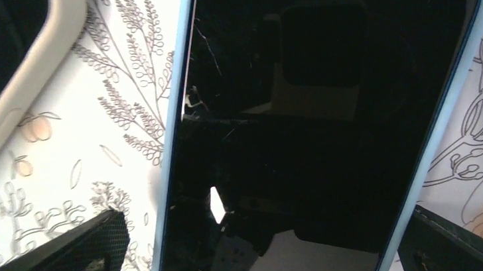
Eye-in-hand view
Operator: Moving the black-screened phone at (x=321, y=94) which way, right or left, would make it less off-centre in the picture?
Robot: left
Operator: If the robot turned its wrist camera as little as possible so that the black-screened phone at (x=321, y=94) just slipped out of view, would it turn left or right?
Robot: left
